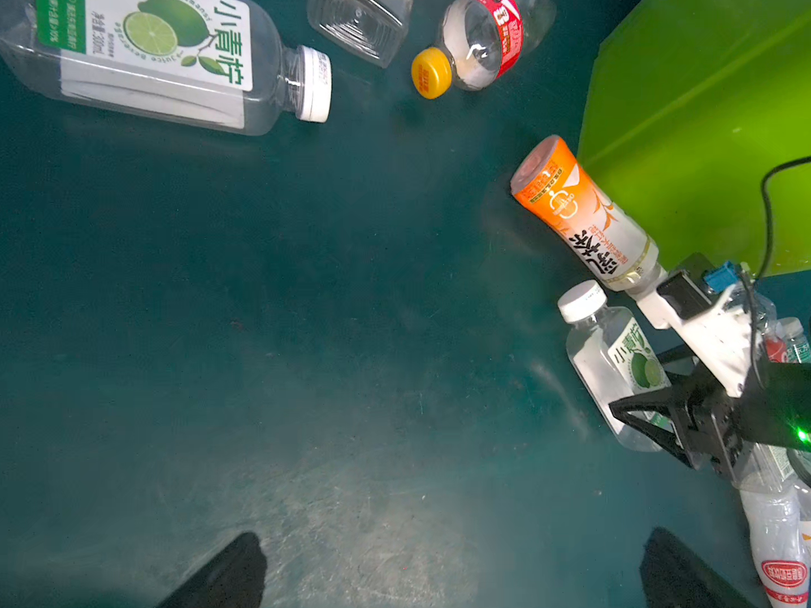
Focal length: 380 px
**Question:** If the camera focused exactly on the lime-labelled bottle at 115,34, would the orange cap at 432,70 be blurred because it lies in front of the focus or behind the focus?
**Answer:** Behind the focus

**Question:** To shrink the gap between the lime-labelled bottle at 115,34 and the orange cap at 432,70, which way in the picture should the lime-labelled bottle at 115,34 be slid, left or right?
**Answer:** Right

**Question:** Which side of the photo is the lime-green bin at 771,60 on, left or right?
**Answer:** Right

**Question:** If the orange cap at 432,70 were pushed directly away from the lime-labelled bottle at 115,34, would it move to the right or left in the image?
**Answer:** Right

